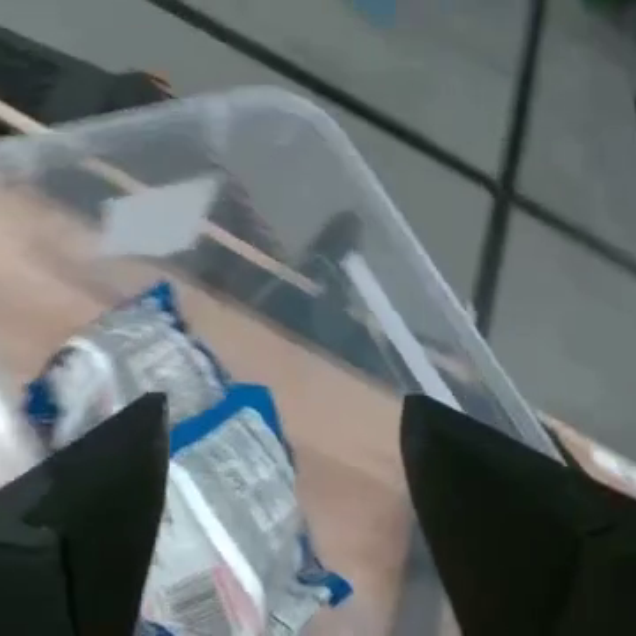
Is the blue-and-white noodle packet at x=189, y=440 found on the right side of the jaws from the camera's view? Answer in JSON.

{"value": false}

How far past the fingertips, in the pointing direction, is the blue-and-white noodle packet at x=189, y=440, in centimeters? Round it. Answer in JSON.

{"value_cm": 14}

